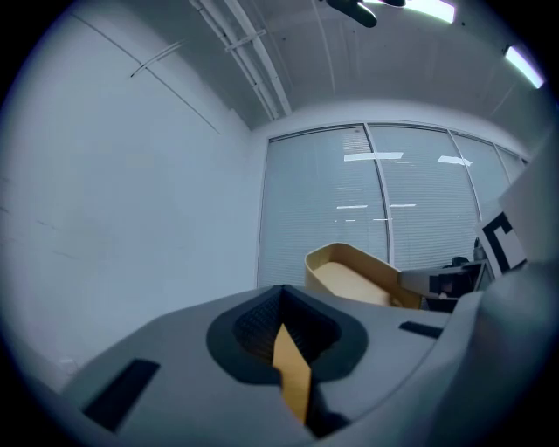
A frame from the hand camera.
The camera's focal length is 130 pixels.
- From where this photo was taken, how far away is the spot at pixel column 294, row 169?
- 1.177m
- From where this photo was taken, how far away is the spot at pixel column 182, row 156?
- 0.687m
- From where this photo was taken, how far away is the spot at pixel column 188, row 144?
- 0.720m
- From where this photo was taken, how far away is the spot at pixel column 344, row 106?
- 1.106m
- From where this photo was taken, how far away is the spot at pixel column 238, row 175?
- 1.242m
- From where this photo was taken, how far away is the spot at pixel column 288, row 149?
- 1.247m
